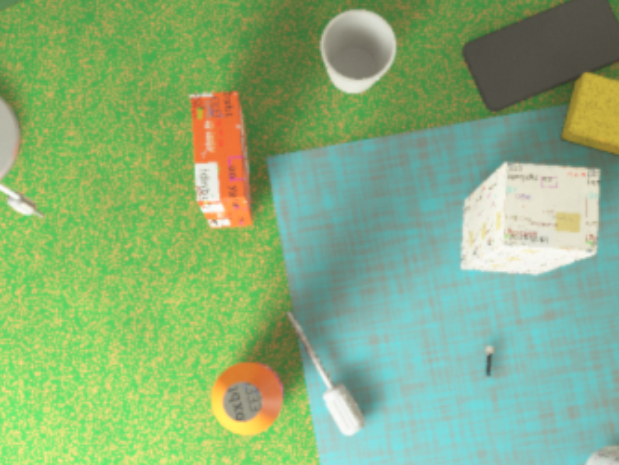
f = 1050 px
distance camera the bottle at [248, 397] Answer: 791 mm
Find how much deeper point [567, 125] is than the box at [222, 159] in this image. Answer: 159 mm
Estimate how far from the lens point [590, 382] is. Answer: 1025 mm
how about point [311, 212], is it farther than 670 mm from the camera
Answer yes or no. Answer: Yes
